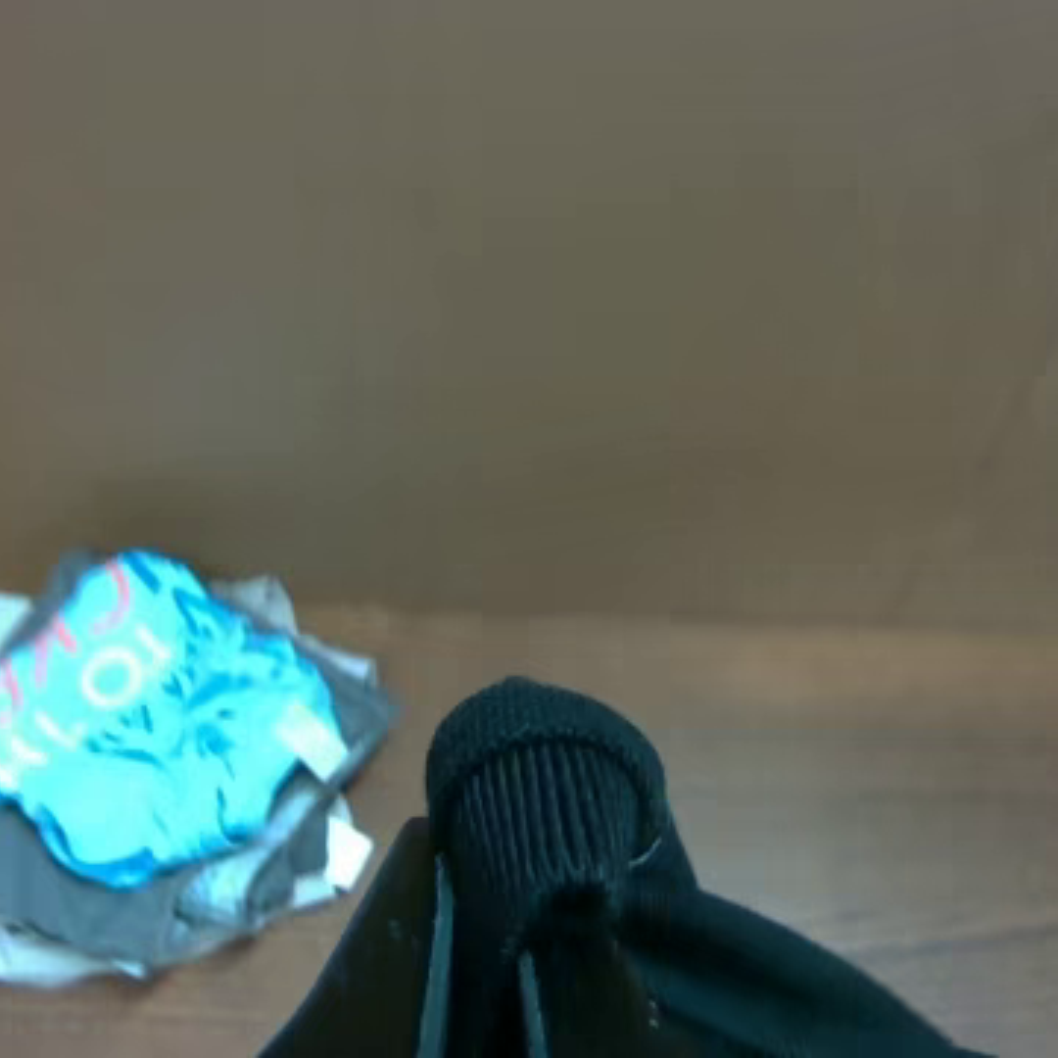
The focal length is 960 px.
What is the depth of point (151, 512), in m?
0.737
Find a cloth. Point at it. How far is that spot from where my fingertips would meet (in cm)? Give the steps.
Where the fingertips would meet: pixel (476, 869), depth ≈ 9.5 cm
Cloth: pixel (124, 706), depth ≈ 62.2 cm
Ahead = object depth - fingertip depth = 62.2 - 9.5 = 52.7 cm
Right of the fingertips ≈ -23.5 cm
Down from the fingertips ≈ 8.1 cm
Distance = √(ahead² + right² + down²) = √(52.7² + (-23.5)² + 8.1²) = 58.3 cm
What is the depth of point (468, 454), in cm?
68.1
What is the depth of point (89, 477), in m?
0.709
